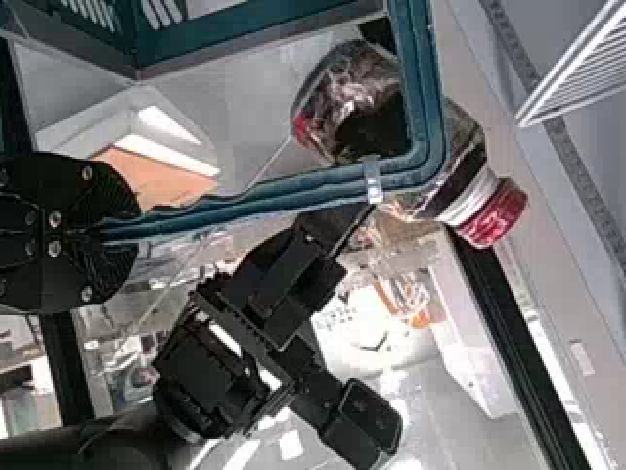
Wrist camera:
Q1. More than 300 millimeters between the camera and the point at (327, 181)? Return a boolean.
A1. False

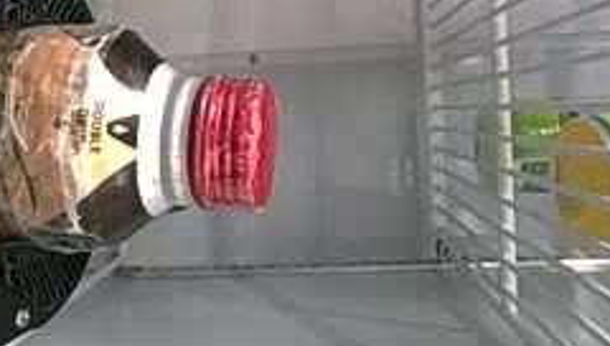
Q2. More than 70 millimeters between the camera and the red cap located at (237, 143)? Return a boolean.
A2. True

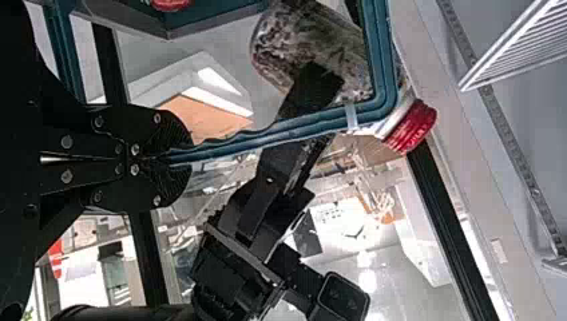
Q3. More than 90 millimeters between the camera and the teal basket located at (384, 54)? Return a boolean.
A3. True

